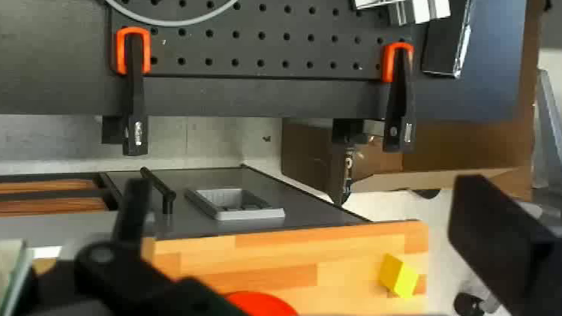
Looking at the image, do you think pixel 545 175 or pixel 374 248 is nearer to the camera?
pixel 374 248

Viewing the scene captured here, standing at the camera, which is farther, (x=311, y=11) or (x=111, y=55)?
(x=311, y=11)

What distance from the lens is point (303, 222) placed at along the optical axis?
79.1 centimetres

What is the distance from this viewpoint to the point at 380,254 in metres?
0.78

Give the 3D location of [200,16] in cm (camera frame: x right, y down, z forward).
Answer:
(-7.3, -12.8, 49.1)

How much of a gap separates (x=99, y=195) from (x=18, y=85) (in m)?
0.55

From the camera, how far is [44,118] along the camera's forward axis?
1.13 meters

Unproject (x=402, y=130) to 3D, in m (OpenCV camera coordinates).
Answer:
(0.122, -0.029, 0.580)

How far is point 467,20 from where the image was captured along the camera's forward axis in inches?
23.14

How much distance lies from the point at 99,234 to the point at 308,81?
0.36m

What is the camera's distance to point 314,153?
1.21m

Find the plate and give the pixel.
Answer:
(264, 307)

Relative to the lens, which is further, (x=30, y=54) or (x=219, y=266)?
(x=219, y=266)

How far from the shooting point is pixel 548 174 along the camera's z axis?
144.7cm

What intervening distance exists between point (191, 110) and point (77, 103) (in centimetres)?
10.6

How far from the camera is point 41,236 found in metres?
0.69

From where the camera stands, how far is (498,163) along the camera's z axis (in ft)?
4.01

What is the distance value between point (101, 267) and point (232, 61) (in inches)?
17.05
